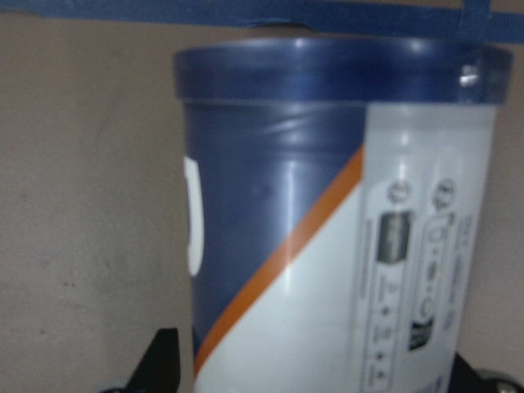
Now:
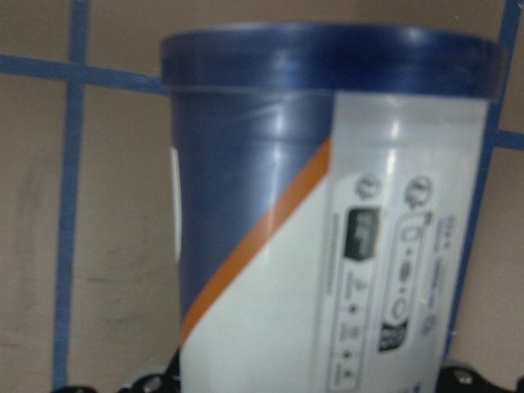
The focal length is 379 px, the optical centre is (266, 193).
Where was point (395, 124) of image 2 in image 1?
moved
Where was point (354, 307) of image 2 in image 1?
moved
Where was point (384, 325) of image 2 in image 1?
moved
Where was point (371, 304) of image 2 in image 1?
moved
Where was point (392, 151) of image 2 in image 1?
moved
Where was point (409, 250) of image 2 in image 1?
moved
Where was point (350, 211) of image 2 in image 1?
moved
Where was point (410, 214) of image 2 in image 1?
moved
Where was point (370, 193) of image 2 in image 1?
moved
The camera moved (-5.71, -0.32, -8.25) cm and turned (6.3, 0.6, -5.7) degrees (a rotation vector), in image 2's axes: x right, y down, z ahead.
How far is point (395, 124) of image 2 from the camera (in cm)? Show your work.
Match in image 1: it moved, so can't triangulate
Depth: about 7.0 cm
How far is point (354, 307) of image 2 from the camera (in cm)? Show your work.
Match in image 1: it moved, so can't triangulate
Depth: about 8.7 cm
